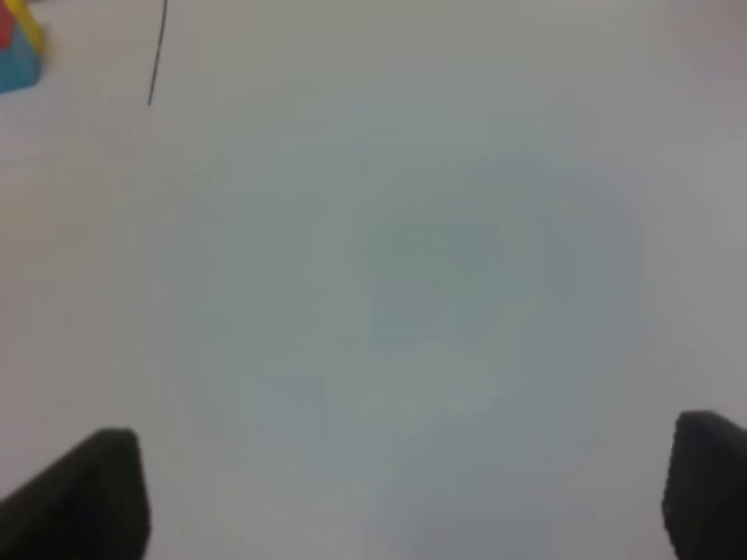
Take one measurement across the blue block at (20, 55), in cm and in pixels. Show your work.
Real span ≈ 4.8 cm
Edges: (20, 28), (20, 88)
Apparent span = 88 - 28 = 60 px
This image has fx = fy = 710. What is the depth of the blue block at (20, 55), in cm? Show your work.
Depth = focal length * real span / apparent span = 710 * 4.8 / 60 = 56.8 cm
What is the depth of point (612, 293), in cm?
41.8
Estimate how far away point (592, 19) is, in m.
0.579
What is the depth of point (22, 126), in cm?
57.1
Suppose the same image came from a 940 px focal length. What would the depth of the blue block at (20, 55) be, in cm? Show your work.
Depth = focal length * real span / apparent span = 940 * 4.8 / 60 = 75.2 cm
